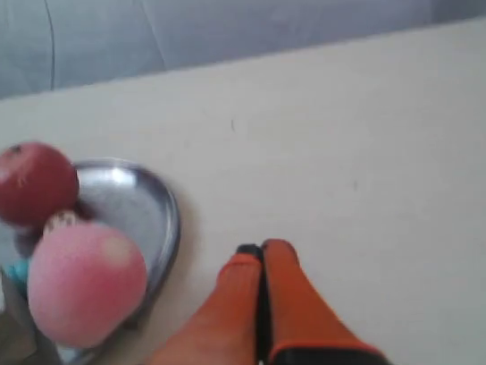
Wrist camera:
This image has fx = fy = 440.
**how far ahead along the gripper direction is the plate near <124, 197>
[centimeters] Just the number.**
30.6

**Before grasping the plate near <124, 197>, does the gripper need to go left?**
yes

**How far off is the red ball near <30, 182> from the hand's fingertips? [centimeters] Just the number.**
33.7

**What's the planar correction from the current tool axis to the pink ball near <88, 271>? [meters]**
left by 0.106 / down by 0.088

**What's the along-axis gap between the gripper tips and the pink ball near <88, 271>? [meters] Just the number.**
0.131

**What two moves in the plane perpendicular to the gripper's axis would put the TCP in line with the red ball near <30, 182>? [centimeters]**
left by 20.1 / down by 8.2

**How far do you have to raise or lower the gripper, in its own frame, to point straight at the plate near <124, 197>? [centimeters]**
down by 12.0

